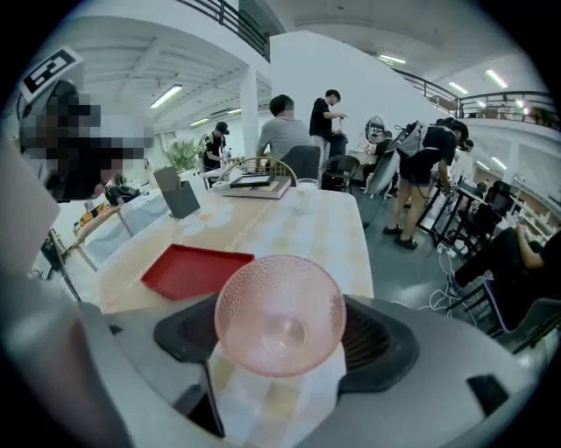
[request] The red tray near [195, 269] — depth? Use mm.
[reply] 196
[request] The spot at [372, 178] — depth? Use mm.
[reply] 1074
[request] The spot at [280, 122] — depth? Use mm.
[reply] 867
